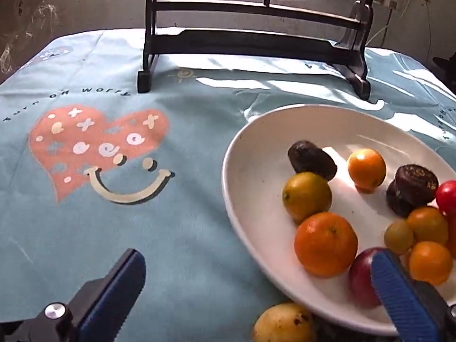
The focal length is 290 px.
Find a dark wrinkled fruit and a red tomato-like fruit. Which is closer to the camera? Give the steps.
Dark wrinkled fruit: at (305, 157), depth: about 23.8 cm
Red tomato-like fruit: at (453, 196), depth: about 19.7 cm
Compare the depths: 19.7 < 23.8
Closer: red tomato-like fruit
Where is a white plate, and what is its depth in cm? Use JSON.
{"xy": [258, 168], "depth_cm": 26.1}
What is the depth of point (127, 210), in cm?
21.6
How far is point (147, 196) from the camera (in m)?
0.23
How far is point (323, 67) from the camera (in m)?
0.51
